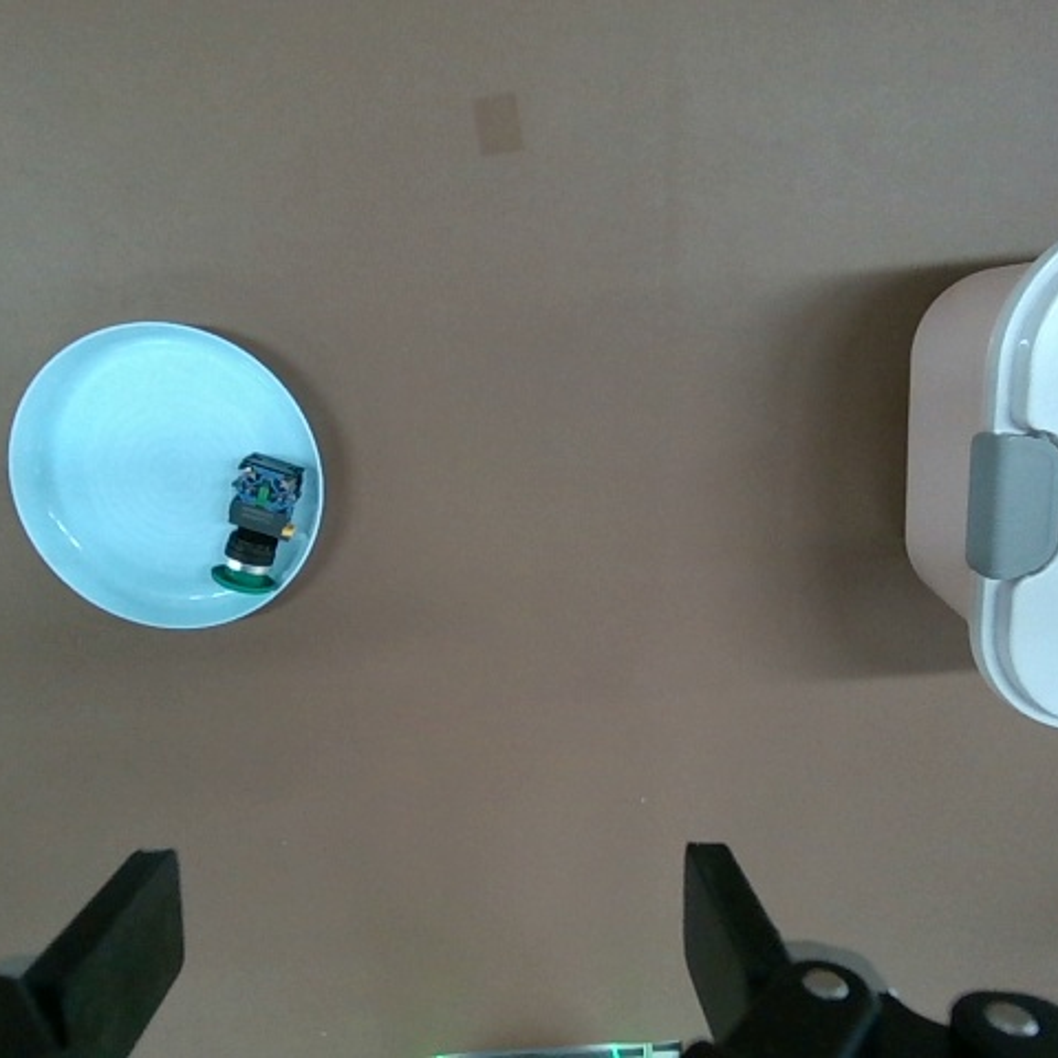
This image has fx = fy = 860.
The width across the blue plate at <135, 428> works out to 18.3 centimeters.
The range from the camera to the blue plate at <135, 428> is 50.9 centimeters.
